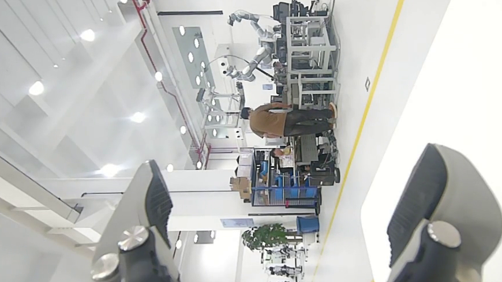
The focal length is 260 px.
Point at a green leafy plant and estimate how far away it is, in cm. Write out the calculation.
Position in the image: (266, 236)
Opposite edges: (243, 241), (286, 232)
Size in pixels = √((286 - 243)² + (241 - 232)²) = 44 px
Actual size ≈ 106.6 cm
Depth = focal length × actual size / size in pixels = 260 × 106.6 / 44 = 629.9 cm
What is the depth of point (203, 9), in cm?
636.8
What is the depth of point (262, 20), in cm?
476.1
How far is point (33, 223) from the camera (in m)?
3.901
